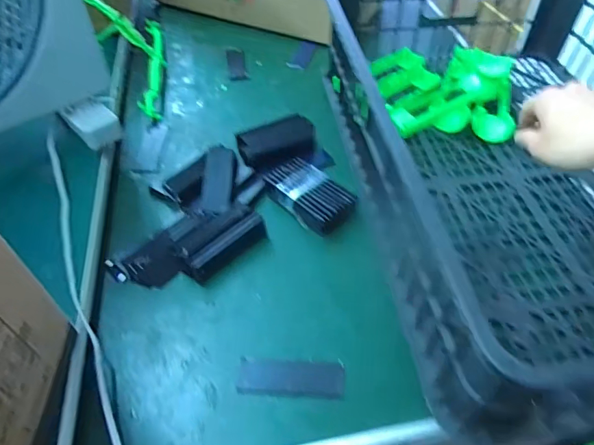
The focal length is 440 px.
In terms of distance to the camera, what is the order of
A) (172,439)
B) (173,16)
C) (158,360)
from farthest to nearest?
(173,16)
(158,360)
(172,439)

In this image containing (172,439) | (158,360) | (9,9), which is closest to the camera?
(172,439)

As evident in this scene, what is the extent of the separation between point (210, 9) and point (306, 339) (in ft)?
2.324

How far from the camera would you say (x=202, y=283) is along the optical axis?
1.523ft

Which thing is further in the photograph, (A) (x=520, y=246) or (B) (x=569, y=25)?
(B) (x=569, y=25)

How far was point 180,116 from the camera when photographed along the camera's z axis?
663mm

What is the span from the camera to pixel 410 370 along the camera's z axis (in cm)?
38.3

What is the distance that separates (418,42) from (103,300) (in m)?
0.609

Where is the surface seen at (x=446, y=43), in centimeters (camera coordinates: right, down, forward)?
(25.1, -30.0, 72.7)

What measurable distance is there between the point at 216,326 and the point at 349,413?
0.149m

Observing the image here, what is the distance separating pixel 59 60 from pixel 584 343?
63.4cm

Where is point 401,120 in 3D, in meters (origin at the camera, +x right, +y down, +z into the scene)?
(0.144, -0.140, 0.601)

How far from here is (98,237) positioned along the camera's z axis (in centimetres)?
47.8

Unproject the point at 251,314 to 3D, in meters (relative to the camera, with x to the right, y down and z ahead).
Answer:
(-0.044, 0.091, 0.437)

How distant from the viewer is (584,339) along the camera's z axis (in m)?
0.397

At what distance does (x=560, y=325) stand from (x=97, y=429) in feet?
1.391

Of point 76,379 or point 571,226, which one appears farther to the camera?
point 571,226

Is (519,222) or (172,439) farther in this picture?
(519,222)

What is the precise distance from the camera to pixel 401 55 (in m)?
0.705

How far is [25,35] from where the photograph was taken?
0.475 metres

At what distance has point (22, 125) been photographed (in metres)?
0.540

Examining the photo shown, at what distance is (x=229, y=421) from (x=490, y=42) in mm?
698

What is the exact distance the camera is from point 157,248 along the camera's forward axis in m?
0.463
